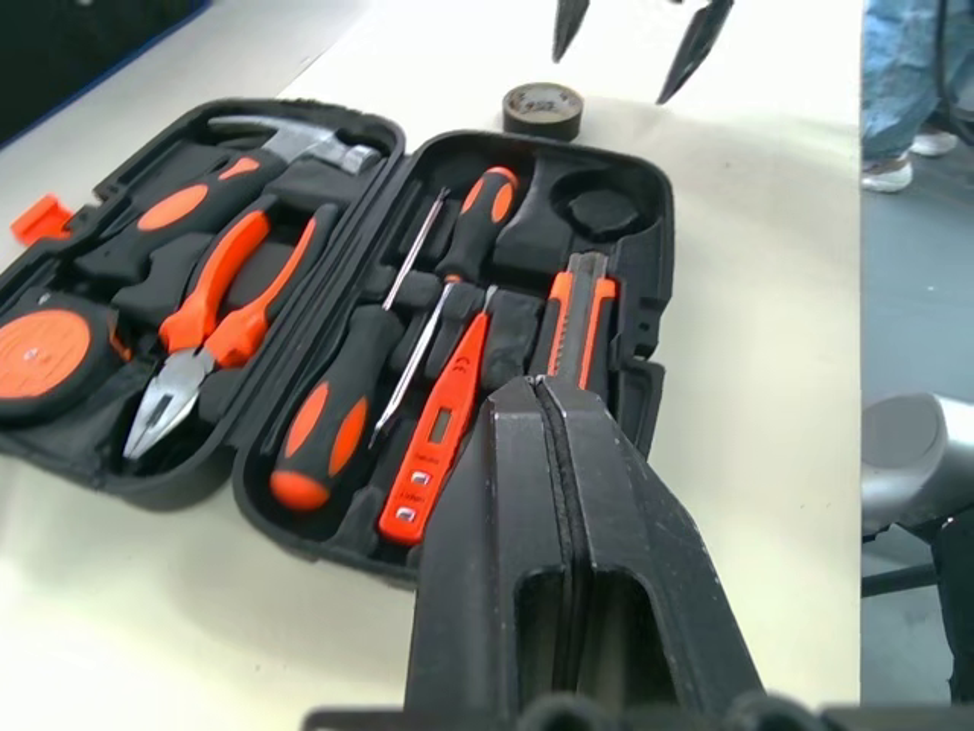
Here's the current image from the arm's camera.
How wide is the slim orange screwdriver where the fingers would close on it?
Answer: Approx. 2 cm.
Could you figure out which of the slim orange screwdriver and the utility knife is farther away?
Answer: The utility knife.
